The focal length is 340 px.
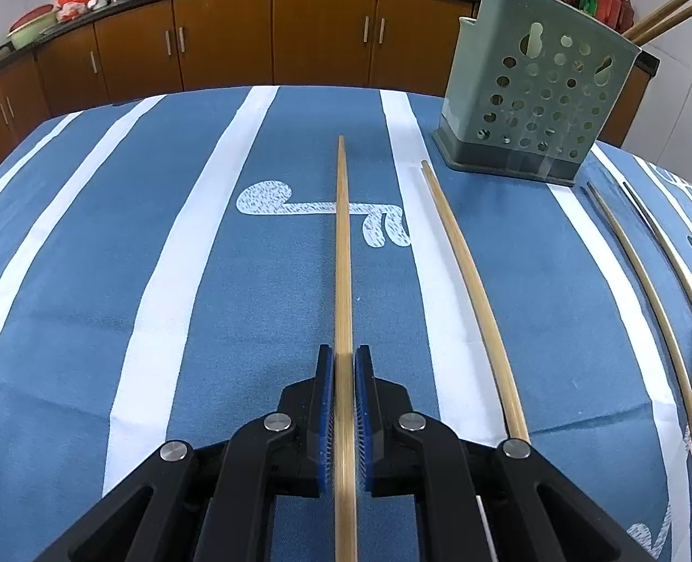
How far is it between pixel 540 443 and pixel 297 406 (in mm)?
104

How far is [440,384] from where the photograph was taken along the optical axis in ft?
0.425

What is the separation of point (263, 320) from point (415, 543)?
110 mm

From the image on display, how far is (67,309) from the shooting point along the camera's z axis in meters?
0.132

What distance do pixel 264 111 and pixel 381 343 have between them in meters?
0.236

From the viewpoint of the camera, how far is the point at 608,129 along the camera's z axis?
1.301m

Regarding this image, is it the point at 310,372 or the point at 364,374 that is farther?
the point at 310,372

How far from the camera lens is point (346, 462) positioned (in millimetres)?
105

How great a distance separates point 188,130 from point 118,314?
0.182 meters

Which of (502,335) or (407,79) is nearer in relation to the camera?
(502,335)

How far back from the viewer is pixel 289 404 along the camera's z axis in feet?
0.291

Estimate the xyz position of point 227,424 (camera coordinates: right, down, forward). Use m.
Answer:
(-0.044, 0.054, 0.112)

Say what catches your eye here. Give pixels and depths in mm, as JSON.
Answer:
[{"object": "green perforated utensil holder", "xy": [536, 99], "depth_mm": 180}, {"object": "long bamboo chopstick", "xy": [344, 245], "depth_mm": 166}, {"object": "blue striped tablecloth", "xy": [100, 273], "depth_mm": 148}]

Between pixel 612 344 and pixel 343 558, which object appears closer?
pixel 343 558

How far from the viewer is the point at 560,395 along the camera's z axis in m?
0.126

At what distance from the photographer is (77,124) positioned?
265 mm

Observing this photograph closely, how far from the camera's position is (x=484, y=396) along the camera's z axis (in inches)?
4.97

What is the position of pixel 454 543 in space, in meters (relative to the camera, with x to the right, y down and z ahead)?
(0.018, 0.045, 0.042)
